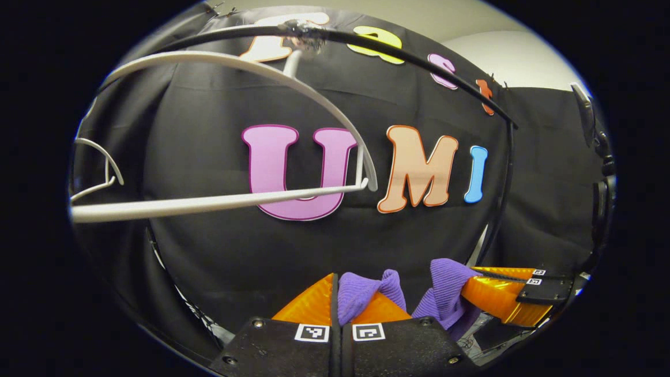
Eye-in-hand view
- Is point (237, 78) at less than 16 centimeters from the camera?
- No.
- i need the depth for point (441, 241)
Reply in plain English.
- Point (441, 241) sits 61.0 centimeters from the camera.
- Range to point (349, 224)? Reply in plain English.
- Measured from the camera, point (349, 224) is 51.1 centimeters away.
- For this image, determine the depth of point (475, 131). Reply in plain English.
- Measured from the camera, point (475, 131) is 56.6 centimeters away.
